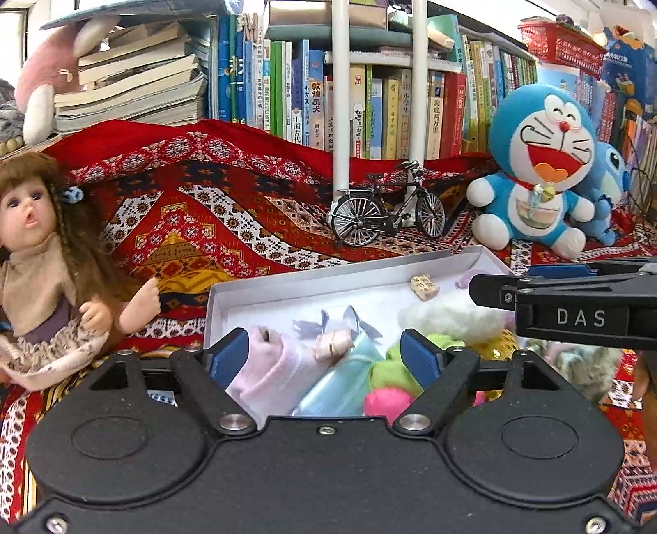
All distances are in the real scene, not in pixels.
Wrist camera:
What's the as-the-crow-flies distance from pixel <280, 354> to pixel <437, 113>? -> About 15.8 in
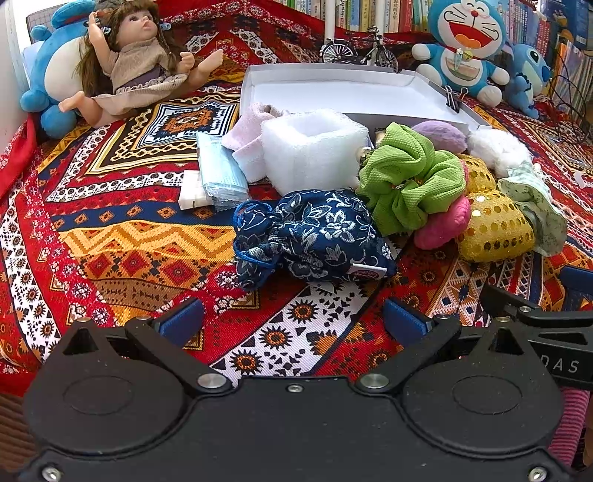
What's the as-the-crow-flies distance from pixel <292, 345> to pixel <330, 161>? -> About 4.5 in
